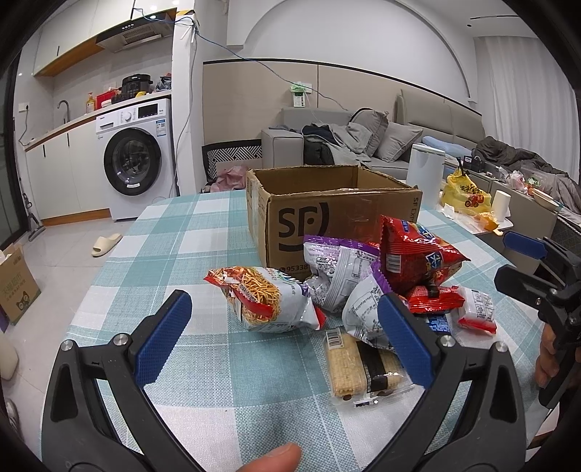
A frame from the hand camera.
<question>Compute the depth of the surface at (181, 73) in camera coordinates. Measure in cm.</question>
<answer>132.9 centimeters</answer>
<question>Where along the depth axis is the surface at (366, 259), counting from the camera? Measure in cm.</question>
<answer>23.7 centimeters</answer>
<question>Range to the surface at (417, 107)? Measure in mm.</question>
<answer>2422 millimeters</answer>
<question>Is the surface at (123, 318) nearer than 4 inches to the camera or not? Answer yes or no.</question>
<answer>no</answer>
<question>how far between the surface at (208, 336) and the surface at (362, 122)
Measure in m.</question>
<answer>2.255 meters</answer>
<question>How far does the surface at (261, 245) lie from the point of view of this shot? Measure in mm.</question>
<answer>306 millimeters</answer>
